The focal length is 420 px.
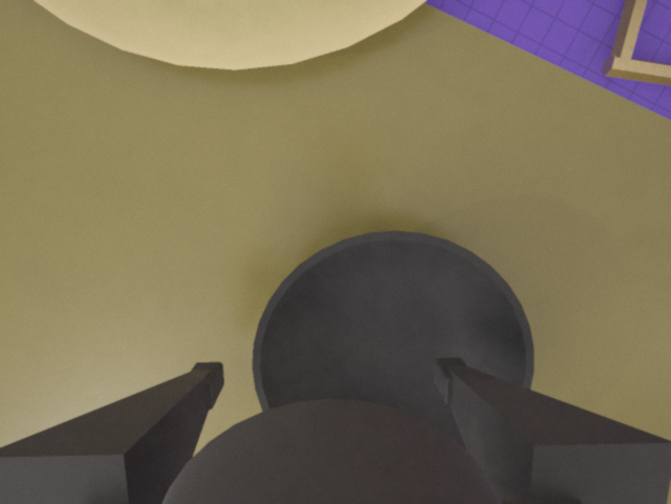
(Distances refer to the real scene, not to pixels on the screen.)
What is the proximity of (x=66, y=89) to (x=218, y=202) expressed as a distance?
0.236 ft

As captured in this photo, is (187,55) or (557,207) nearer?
(187,55)

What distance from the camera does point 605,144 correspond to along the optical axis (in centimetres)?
16.2

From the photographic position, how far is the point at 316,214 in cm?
17.1

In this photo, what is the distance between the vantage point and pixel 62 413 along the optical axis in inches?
7.64

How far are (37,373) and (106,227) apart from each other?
0.08 meters

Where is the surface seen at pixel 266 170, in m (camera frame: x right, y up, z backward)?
(-0.027, 0.032, -0.169)

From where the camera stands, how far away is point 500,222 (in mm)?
170

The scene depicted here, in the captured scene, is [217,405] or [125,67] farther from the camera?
[217,405]

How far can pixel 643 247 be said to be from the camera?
17.0 centimetres

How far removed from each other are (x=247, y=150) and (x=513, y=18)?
111 mm

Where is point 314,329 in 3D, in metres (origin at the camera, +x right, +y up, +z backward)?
(-0.009, -0.032, -0.175)

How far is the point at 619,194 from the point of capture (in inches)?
6.54

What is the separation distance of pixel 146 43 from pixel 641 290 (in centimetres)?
21.2

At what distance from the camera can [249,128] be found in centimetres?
16.5

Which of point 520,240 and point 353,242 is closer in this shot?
point 353,242

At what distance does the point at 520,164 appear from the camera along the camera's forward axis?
0.17 m
